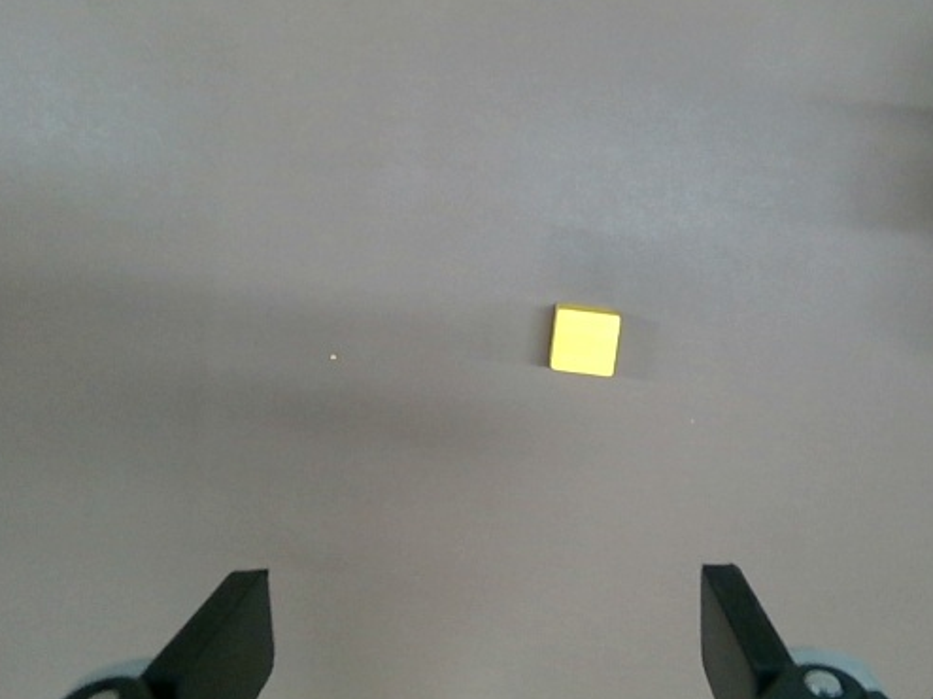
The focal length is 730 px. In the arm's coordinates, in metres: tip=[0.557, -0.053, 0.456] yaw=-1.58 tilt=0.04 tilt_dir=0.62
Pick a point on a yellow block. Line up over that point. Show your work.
Yellow block: pixel (582, 331)
Spot straight below the gripper: (530, 338)
Offset right in the picture ≈ 0.042 m
Offset up in the picture ≈ 0.010 m
Picture right, in the arm's axes = (cos(yaw), sin(yaw)) = (cos(-1.58), sin(-1.58)) = (-0.009, -1.000)
Picture up, in the arm's axes = (-sin(yaw), cos(yaw)) = (1.000, -0.009)
Move = offset right × picture right + offset up × picture up = 0.042 × (-0.009, -1.000) + 0.010 × (1.000, -0.009) = (0.010, -0.042) m
New position = tip + move = (0.557, -0.053) + (0.010, -0.042) = (0.567, -0.095) m
Length of the move = √(0.010² + (-0.042)²) = 0.043 m
Lined up already (within 0.02 m)? 0.043 ≥ 0.02, so no
